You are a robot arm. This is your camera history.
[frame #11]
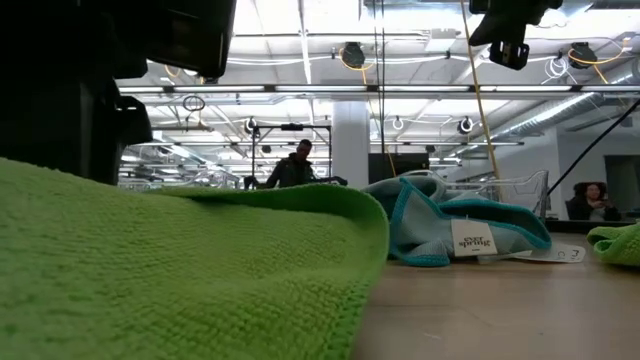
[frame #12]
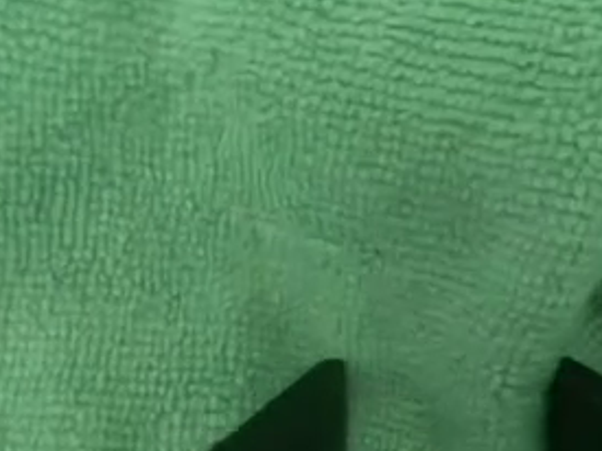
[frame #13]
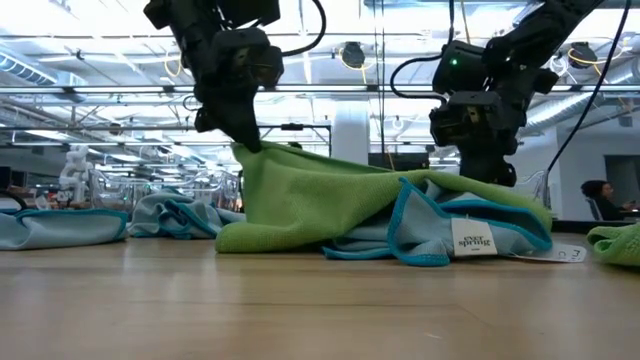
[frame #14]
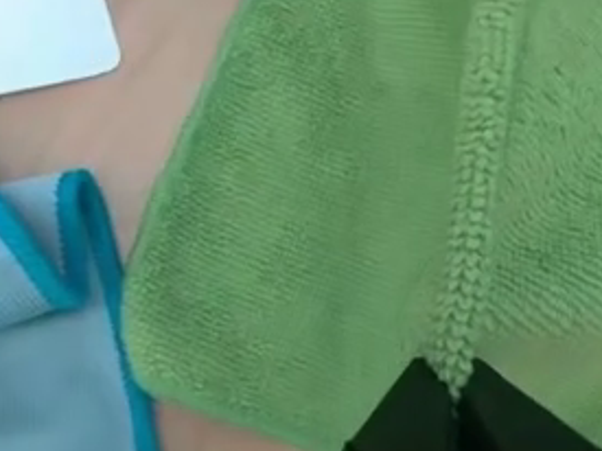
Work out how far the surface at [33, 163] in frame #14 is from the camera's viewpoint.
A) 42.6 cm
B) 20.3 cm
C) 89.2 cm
B) 20.3 cm
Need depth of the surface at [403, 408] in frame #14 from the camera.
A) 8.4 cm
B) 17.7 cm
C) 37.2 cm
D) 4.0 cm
A) 8.4 cm
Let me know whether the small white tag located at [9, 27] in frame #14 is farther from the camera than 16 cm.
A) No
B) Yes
B) Yes
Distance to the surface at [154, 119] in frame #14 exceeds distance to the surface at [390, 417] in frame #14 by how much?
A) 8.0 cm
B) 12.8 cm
B) 12.8 cm
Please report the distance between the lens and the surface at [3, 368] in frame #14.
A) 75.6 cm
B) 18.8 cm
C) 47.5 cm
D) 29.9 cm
B) 18.8 cm
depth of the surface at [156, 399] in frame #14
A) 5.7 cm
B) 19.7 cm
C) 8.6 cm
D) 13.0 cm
B) 19.7 cm
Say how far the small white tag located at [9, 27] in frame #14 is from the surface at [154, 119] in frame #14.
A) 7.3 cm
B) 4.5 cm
B) 4.5 cm
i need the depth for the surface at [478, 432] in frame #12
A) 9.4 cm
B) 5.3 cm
A) 9.4 cm
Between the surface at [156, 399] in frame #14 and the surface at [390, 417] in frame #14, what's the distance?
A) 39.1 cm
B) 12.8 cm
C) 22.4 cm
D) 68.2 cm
B) 12.8 cm
